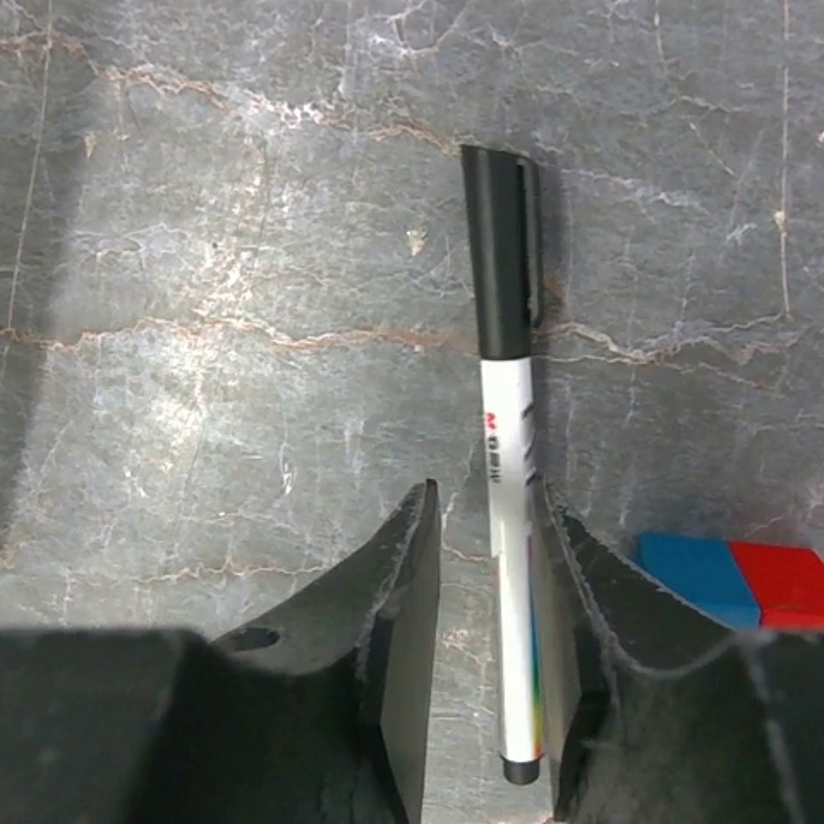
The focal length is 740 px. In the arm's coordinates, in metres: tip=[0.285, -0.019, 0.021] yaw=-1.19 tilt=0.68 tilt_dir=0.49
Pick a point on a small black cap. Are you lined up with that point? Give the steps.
Small black cap: at (521, 771)
Where the gripper would land if lowered straight down: (489, 486)
Offset right in the picture ~ 0.007 m
Offset up in the picture ~ -0.069 m
Picture right, in the arm's axes = (cos(yaw), sin(yaw)) = (cos(-1.19), sin(-1.19)) = (0.372, -0.928)
Picture up, in the arm's axes = (-sin(yaw), cos(yaw)) = (0.928, 0.372)
Move = offset right * picture right + offset up * picture up = 0.007 * (0.372, -0.928) + (-0.069) * (0.928, 0.372) = (-0.061, -0.032) m
New position = tip + move = (0.285, -0.019) + (-0.061, -0.032) = (0.224, -0.051) m
Distance to move = sqrt((-0.061)**2 + (-0.032)**2) = 0.069 m
Lined up (within 0.02 m)? 0.069 >= 0.02, so no
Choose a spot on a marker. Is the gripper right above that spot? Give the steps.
Marker: at (500, 181)
Where the gripper would land if lowered straight down: (489, 486)
Offset right in the picture ~ 0.002 m
Offset up in the picture ~ 0.062 m
Picture right, in the arm's axes = (cos(yaw), sin(yaw)) = (cos(-1.19), sin(-1.19)) = (0.372, -0.928)
Picture up, in the arm's axes = (-sin(yaw), cos(yaw)) = (0.928, 0.372)
Move = offset right * picture right + offset up * picture up = 0.002 * (0.372, -0.928) + 0.062 * (0.928, 0.372) = (0.058, 0.021) m
New position = tip + move = (0.285, -0.019) + (0.058, 0.021) = (0.343, 0.002) m
Distance to move = sqrt(0.058**2 + 0.021**2) = 0.062 m
Lined up (within 0.02 m)? 0.062 >= 0.02, so no
